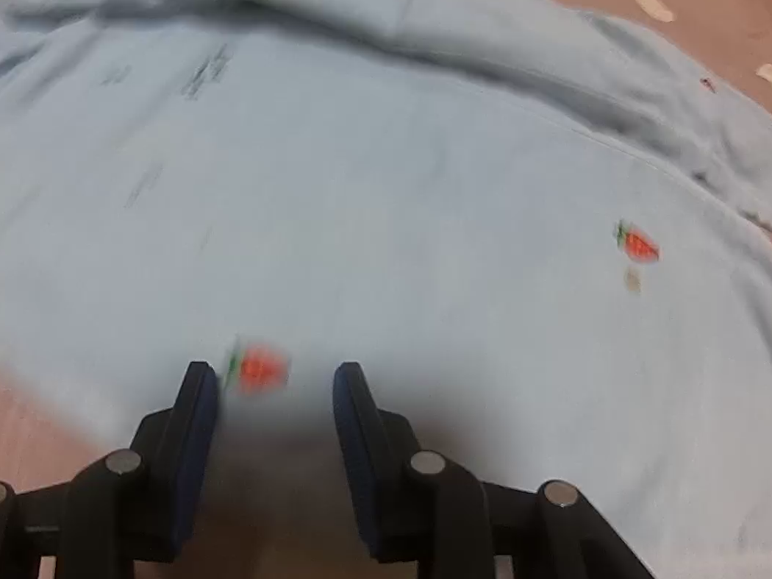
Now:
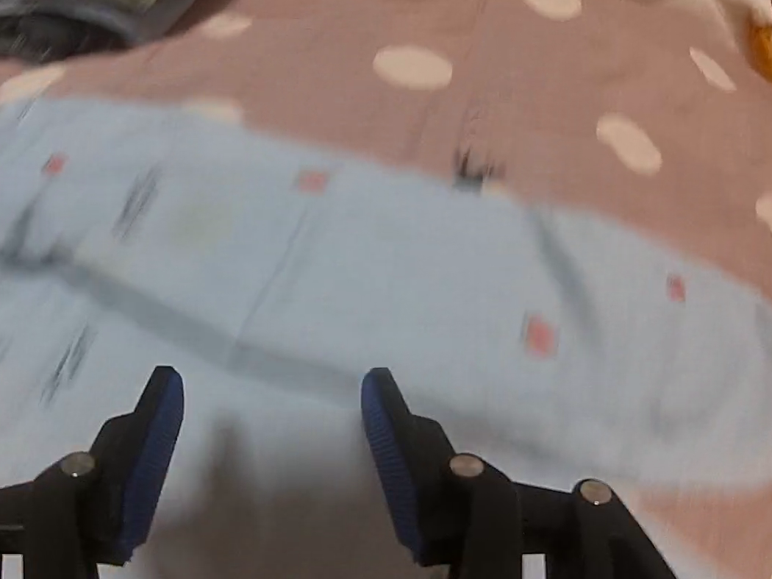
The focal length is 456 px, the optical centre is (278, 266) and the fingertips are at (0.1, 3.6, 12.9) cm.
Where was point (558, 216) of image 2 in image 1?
[604, 23]
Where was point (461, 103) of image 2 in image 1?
out of view
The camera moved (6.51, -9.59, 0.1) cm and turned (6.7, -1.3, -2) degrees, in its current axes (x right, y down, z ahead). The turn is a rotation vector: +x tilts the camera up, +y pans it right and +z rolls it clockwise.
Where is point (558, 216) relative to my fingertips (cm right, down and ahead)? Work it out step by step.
Same point in image 1: (604, 23)
Lens distortion: too large to triangulate
Depth by eye ~ 21.8 cm
Right of the camera ~ 15.6 cm
Down from the camera ~ -2.8 cm
Offset = (right, down, depth) - fingertips = (15.6, -2.8, 21.8) - (0.1, 3.6, 12.9) = (15.5, -6.4, 8.9) cm
Between the fingers? no
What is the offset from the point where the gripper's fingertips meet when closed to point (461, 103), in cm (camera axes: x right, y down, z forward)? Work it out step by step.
Same point in image 1: out of view, so can't triangulate
Depth by eye ~ 28.2 cm
Right of the camera ~ 12.6 cm
Down from the camera ~ -11.3 cm
Offset = (right, down, depth) - fingertips = (12.6, -11.3, 28.2) - (0.1, 3.6, 12.9) = (12.5, -14.9, 15.3) cm
Between the fingers? no
